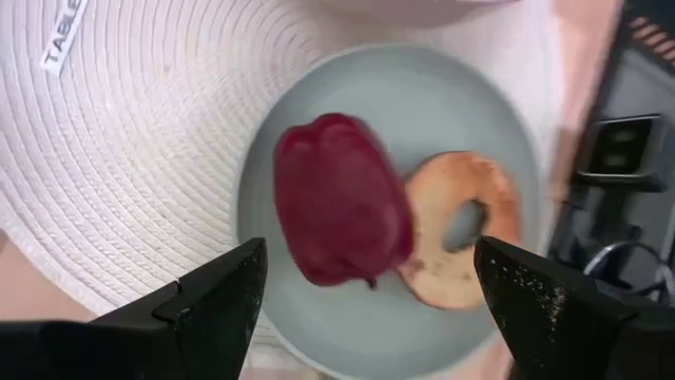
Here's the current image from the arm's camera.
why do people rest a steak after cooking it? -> so it keeps its juices
What's the straight distance from the point at (x=352, y=227) over to the point near (x=343, y=201)? -> Approx. 13 millimetres.
Which one is closer to the lens, the point near (x=343, y=201) or the point at (x=512, y=343), in this image? -> The point at (x=512, y=343).
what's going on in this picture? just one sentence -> a black gripper is over a grey plate holding a dark red pepper-like object and a bagel, with a white mat underneath.
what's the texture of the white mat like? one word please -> ribbed
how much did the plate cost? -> i can't tell the price of the plate from a photo.
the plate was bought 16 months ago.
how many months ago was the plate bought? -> it was bought 16 months ago.
The point at (x=105, y=110) is how far from the point at (x=554, y=278)? -> Approx. 210 millimetres.
